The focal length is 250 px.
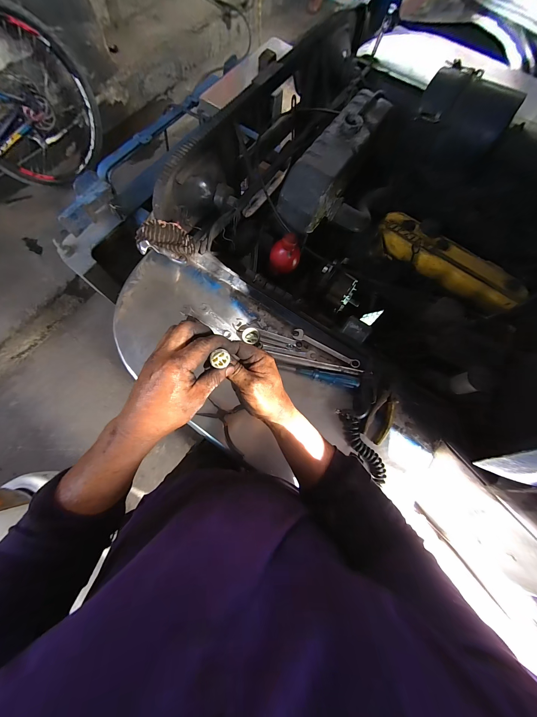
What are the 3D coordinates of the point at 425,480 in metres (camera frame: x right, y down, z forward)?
(0.521, 0.404, 0.839)

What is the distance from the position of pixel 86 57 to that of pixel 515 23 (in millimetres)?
2221

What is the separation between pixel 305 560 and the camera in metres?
0.23

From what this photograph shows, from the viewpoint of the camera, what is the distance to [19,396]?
4.474 ft

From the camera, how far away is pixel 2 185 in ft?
4.62

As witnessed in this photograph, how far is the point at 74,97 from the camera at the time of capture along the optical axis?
146.4 cm

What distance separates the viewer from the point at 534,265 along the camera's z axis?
2.868 feet

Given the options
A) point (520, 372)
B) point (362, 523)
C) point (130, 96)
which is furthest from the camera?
point (130, 96)

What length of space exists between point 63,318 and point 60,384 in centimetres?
38.7

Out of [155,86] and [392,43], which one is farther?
[155,86]

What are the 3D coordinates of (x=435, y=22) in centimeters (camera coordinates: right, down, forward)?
(86.2, -172.9, 130.4)

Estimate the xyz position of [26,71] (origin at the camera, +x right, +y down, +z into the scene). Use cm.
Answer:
(-119.9, -142.4, 125.7)

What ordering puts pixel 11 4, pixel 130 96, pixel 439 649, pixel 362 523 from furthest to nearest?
1. pixel 130 96
2. pixel 11 4
3. pixel 362 523
4. pixel 439 649

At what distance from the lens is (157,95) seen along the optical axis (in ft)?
6.03

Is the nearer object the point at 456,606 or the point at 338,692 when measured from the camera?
the point at 338,692

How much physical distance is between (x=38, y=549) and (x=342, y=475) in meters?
0.33

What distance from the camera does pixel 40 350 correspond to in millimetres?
1449

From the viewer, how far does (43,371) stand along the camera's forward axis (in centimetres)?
140.1

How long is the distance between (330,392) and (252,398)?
29.2 cm

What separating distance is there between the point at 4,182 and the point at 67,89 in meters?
0.63

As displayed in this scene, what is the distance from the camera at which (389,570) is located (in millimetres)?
278

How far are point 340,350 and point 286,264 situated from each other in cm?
33.0

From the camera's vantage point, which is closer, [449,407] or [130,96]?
[449,407]
